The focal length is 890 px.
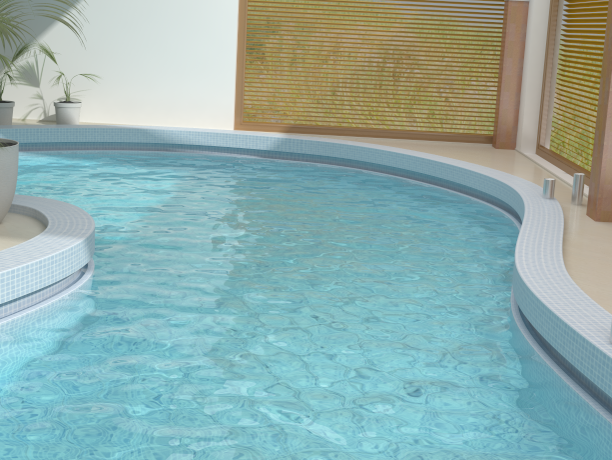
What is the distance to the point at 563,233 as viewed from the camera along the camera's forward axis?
785 cm

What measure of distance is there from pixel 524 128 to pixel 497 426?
8934mm

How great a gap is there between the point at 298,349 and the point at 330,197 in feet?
16.1

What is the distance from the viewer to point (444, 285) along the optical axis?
275 inches

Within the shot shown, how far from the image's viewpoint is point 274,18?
23041 millimetres

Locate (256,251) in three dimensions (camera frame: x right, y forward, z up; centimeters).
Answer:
(-43, 769, -18)

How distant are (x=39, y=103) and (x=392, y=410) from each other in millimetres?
10421

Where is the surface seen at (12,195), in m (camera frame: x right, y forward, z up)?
(-2.34, 7.05, 0.28)

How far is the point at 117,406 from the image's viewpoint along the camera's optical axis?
4.57 metres

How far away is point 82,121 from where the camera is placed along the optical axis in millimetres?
13646

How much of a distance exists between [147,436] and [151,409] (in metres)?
0.30

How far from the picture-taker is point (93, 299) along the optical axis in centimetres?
620

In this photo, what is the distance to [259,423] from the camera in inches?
176

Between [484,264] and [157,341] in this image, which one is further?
[484,264]

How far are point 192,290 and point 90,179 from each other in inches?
178

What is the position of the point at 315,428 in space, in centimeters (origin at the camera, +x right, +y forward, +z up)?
(5, 445, -97)

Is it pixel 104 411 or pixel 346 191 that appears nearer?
pixel 104 411

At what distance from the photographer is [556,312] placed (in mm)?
5354

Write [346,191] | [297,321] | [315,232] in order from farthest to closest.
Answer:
[346,191] > [315,232] > [297,321]

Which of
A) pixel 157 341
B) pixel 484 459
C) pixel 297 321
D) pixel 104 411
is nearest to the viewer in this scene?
pixel 484 459

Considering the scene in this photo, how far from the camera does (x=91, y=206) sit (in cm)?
910

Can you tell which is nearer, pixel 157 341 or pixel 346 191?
pixel 157 341

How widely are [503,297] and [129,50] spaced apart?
8.49m
